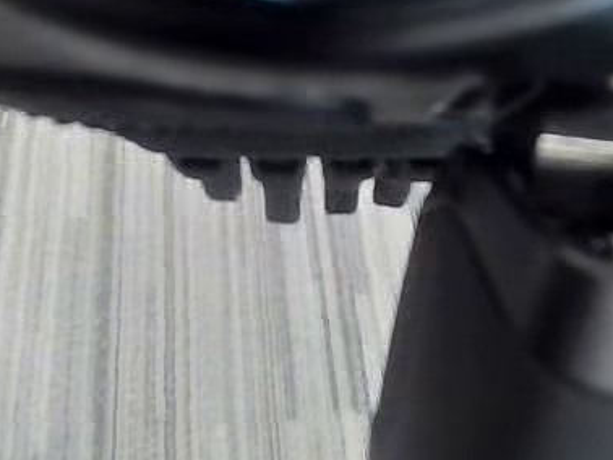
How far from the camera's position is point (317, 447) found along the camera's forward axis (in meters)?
0.544

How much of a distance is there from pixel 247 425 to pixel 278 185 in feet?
1.578

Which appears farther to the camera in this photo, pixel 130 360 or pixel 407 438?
pixel 130 360

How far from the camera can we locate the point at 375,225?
2.085ft

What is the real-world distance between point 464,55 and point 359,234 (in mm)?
584

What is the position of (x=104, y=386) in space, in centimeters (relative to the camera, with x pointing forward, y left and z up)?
(53.0, 21.4, -16.8)

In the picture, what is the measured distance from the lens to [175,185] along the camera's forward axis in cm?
60.9

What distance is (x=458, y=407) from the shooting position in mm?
53

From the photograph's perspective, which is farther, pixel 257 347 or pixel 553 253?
pixel 257 347

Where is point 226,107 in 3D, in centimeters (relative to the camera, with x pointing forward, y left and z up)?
(5.4, 0.9, 1.3)

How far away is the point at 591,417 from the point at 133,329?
1.843ft

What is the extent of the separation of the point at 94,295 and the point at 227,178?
0.503m

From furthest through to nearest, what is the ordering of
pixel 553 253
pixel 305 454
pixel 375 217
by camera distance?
1. pixel 375 217
2. pixel 305 454
3. pixel 553 253

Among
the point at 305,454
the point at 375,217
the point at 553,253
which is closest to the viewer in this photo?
the point at 553,253

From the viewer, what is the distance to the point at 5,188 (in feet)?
1.888

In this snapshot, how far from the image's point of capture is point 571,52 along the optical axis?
0.151 ft

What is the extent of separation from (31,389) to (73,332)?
2.59 inches

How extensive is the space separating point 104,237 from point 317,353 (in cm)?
28.5

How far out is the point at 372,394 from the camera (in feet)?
1.872

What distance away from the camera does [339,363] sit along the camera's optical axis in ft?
1.888

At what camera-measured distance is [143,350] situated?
54.7 cm

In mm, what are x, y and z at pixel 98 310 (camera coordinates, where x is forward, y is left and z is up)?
(552, 231, -91)

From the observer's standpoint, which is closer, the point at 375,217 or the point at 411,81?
the point at 411,81
